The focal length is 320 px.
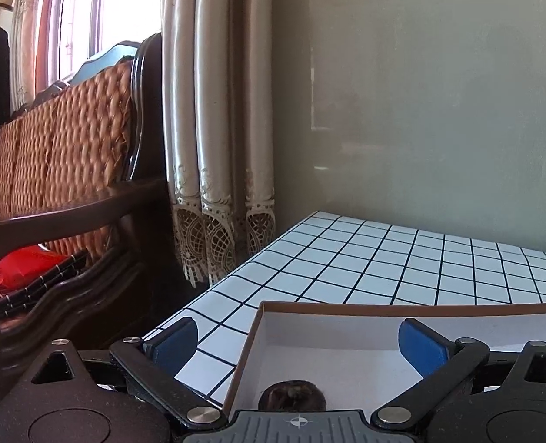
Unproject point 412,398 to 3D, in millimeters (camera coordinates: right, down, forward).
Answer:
(32, 40, 62)

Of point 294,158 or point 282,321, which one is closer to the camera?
point 282,321

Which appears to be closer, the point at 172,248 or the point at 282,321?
the point at 282,321

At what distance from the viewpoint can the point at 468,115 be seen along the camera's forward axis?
453mm

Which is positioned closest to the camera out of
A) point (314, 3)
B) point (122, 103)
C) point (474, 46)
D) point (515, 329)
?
point (515, 329)

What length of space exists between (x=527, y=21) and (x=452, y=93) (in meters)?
0.21

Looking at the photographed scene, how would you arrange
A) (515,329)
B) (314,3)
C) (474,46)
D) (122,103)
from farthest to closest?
(122,103) → (314,3) → (474,46) → (515,329)

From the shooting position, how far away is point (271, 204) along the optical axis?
2.071 feet

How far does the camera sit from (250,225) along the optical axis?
24.67 inches

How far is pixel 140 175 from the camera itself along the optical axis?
2.129ft

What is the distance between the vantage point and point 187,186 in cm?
58.8

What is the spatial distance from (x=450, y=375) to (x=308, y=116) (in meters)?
0.59

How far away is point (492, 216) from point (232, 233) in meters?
0.48

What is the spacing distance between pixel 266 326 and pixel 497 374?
0.673ft

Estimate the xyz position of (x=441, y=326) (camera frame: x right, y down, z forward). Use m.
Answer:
(0.141, 0.087, 0.237)

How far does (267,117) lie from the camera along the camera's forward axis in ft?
1.89

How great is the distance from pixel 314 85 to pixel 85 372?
1.988 feet

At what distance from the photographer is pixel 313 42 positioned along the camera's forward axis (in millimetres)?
554

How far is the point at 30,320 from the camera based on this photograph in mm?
469

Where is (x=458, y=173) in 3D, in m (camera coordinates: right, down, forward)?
(0.315, -0.088, 0.490)

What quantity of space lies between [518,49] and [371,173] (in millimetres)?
367

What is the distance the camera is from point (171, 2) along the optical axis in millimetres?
517
